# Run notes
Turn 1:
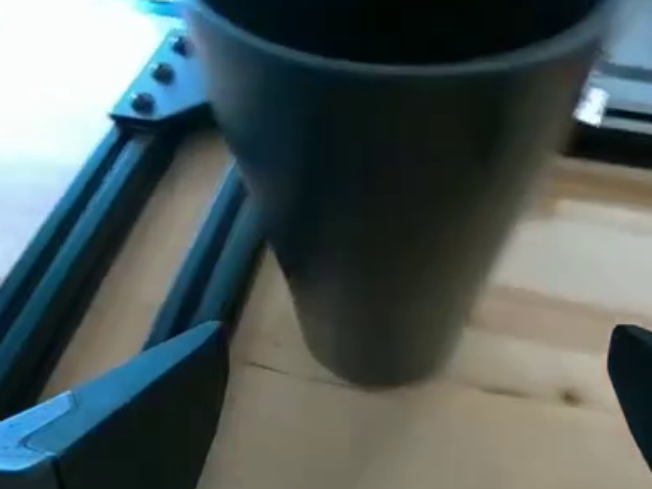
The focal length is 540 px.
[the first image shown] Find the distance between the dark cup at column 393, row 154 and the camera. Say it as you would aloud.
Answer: Eight centimetres
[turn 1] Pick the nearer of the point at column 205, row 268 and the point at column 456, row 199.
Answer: The point at column 456, row 199
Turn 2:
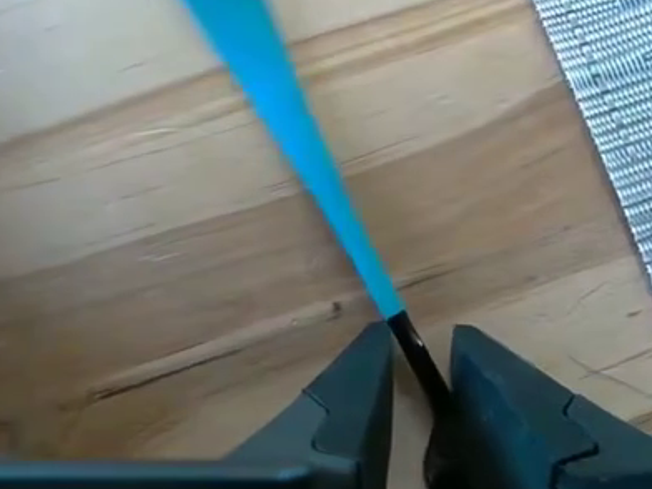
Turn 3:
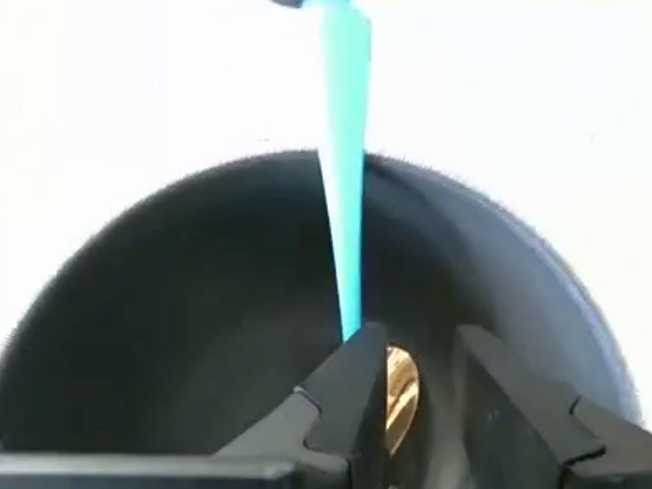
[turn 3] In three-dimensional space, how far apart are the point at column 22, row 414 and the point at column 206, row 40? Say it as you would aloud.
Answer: Seventeen centimetres
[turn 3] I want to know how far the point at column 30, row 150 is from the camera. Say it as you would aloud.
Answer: Twenty-two centimetres
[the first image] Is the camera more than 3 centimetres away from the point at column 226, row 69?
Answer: Yes
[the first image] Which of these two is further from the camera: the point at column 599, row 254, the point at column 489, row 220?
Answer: The point at column 599, row 254
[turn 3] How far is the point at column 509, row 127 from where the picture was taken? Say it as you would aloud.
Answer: Twenty-three centimetres
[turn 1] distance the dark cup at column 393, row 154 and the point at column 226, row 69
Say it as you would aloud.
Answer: Three centimetres
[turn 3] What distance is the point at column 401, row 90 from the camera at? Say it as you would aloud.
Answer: Twenty-three centimetres
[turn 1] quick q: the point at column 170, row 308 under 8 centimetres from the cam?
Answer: No
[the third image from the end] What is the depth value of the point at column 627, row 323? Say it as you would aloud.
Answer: Eighteen centimetres
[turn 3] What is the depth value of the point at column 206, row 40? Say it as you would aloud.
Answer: Twenty-four centimetres
